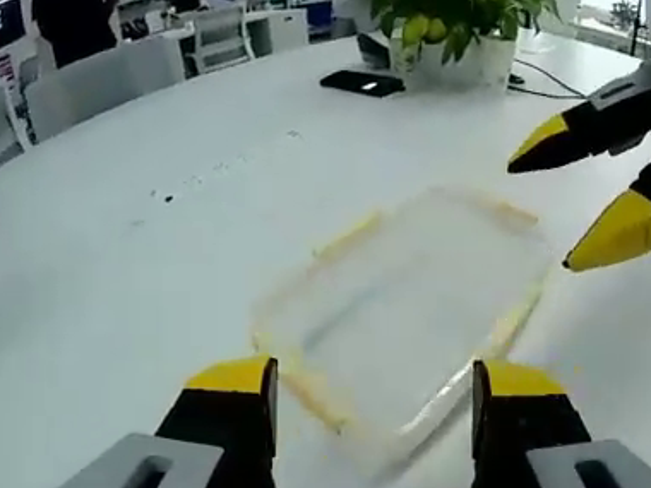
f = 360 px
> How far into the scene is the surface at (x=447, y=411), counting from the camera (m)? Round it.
0.19m
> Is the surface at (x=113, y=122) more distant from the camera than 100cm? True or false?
false
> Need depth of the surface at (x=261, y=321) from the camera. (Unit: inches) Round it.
10in
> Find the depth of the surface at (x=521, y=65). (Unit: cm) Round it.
76cm
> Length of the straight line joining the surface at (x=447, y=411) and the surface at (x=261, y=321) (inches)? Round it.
6in
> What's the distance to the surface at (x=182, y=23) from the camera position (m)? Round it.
2.76m
